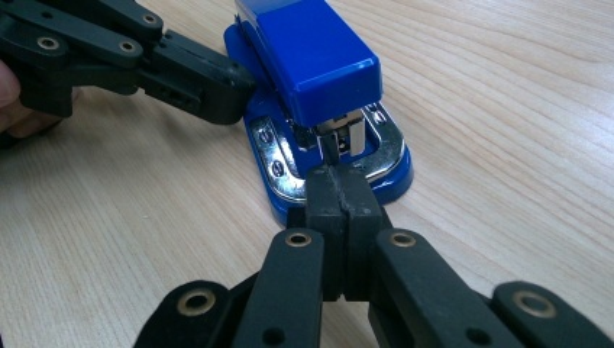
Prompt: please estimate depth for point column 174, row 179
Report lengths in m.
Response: 0.144 meters from the camera.

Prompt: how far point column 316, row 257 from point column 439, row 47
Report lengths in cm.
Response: Estimated: 14.7 centimeters.

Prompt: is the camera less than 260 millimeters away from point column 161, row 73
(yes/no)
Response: yes

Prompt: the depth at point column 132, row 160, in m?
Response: It's roughly 0.154 meters from the lens.

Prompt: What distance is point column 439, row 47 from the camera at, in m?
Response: Somewhere near 0.164 meters.

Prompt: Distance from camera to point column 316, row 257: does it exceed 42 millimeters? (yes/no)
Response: yes

